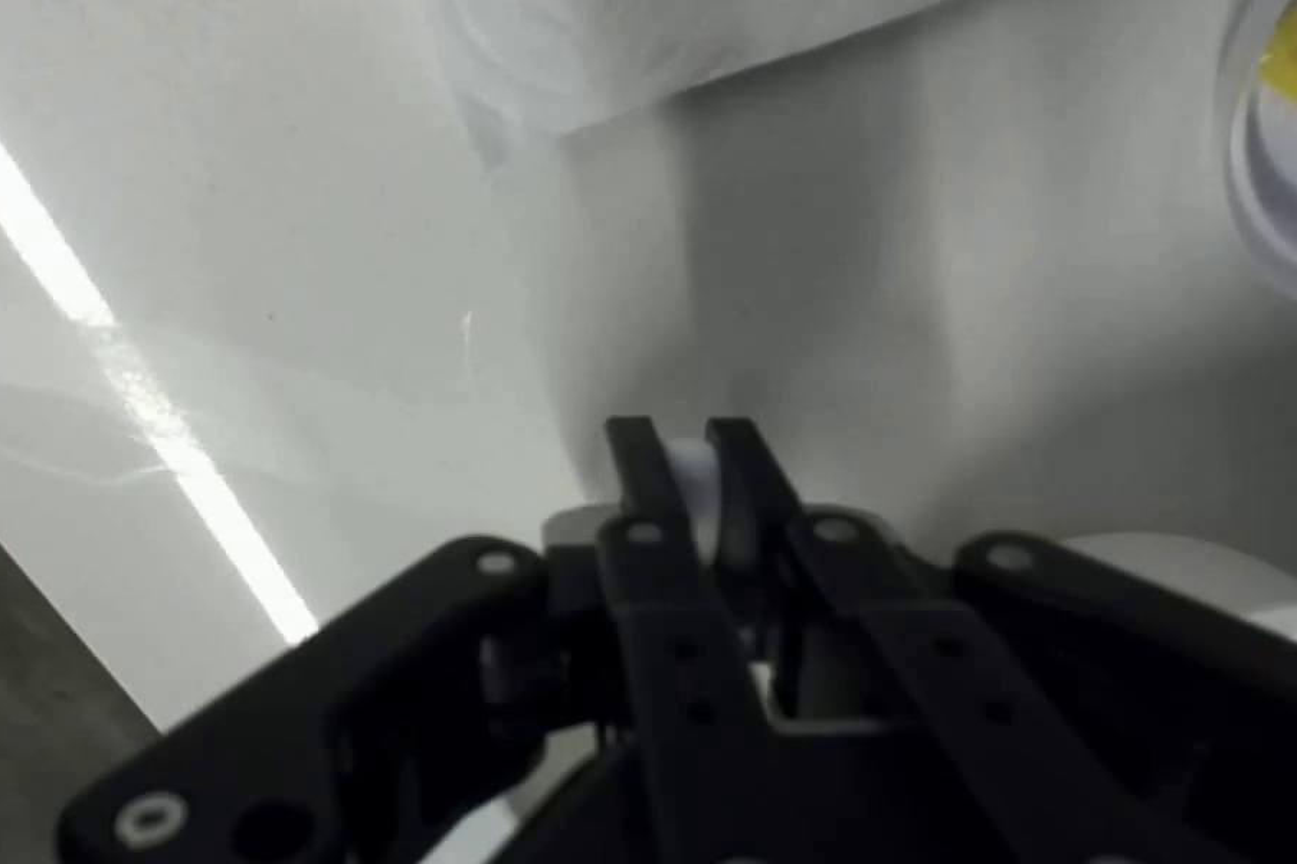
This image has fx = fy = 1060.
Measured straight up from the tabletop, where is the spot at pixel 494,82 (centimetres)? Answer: The spot at pixel 494,82 is 1.5 centimetres above the tabletop.
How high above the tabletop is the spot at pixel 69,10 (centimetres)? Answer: Measured up from the tabletop, the spot at pixel 69,10 is at 0.0 centimetres.
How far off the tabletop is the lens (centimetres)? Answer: The camera is 17.0 centimetres above the tabletop.
